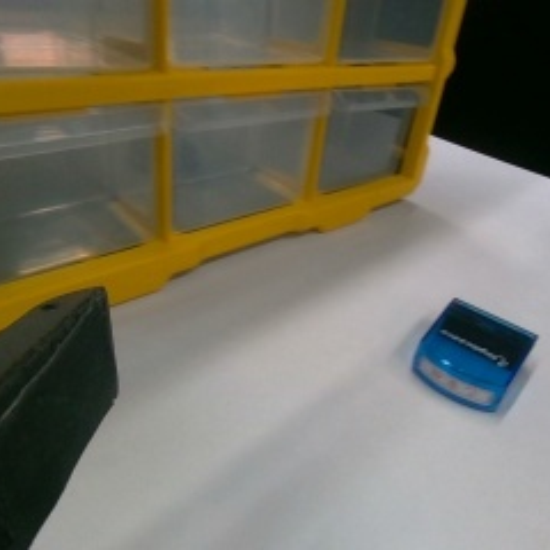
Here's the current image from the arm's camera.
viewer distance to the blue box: 10.0 in
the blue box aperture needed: 1.8 in
